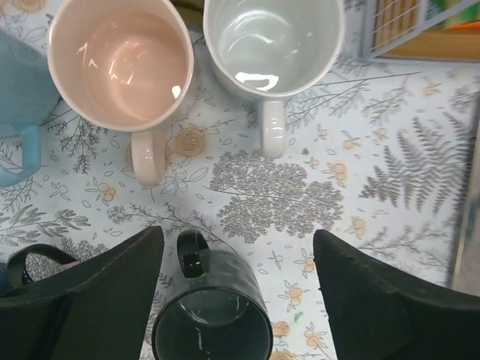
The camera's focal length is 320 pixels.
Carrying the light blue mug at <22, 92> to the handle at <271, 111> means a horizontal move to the right in the frame.
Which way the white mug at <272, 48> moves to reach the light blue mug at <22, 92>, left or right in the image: left.
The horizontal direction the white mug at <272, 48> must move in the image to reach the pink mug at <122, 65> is left.
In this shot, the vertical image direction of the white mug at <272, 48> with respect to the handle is up.
